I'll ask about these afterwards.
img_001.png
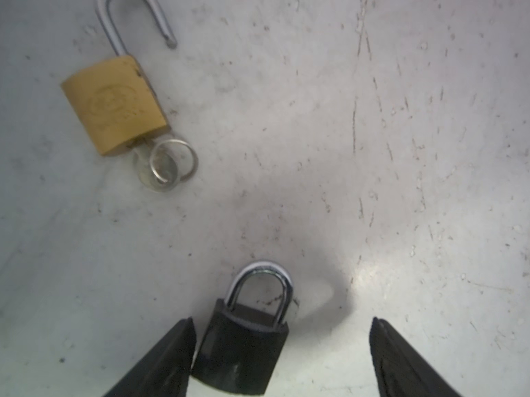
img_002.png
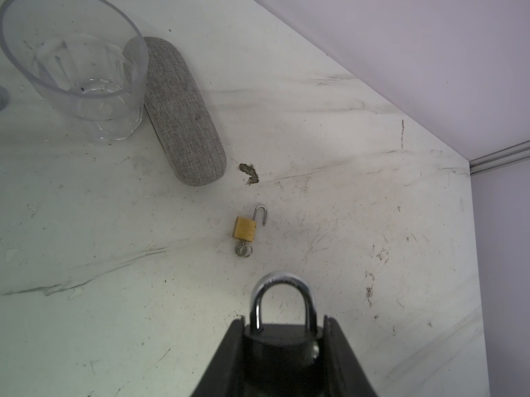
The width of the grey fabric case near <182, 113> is 60mm.
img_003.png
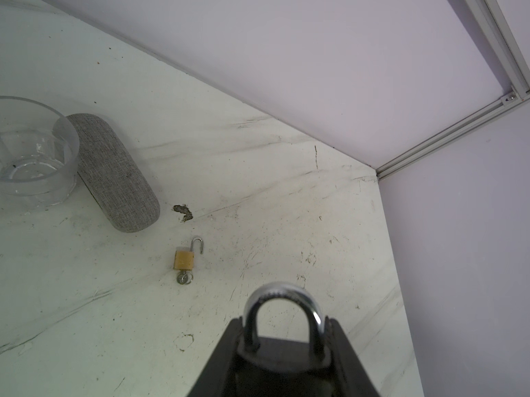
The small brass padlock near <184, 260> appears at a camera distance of 330mm.
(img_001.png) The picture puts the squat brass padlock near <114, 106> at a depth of 77mm.
